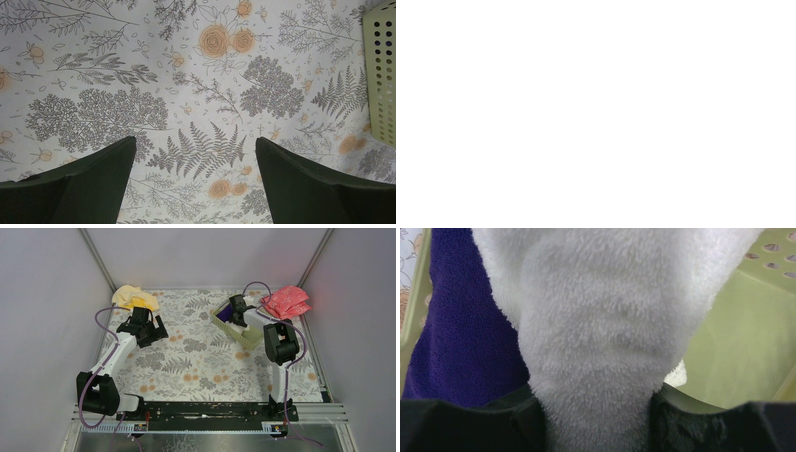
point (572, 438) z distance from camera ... 9 cm
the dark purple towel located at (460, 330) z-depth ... 12 cm
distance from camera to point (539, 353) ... 8 cm
